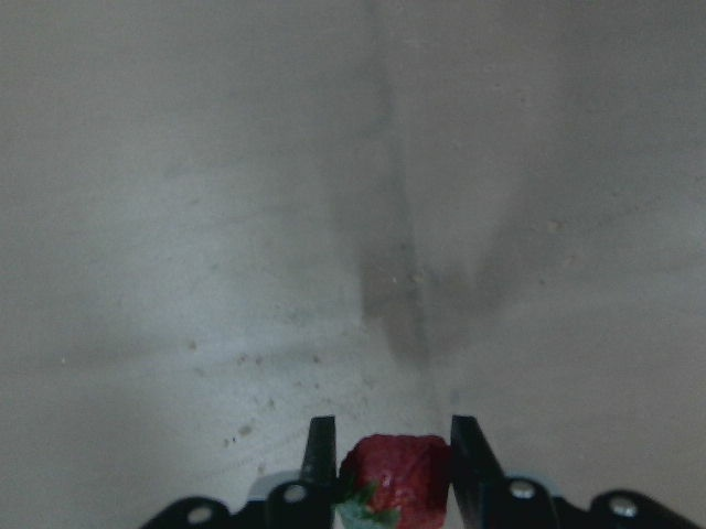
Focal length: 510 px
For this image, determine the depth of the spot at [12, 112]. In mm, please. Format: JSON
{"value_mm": 160}
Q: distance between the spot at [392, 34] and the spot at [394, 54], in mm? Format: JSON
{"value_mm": 6}
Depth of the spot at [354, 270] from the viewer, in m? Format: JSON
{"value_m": 0.171}
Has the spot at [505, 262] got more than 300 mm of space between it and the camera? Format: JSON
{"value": false}
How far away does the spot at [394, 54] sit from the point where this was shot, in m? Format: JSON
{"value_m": 0.155}
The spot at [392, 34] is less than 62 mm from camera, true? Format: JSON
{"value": false}
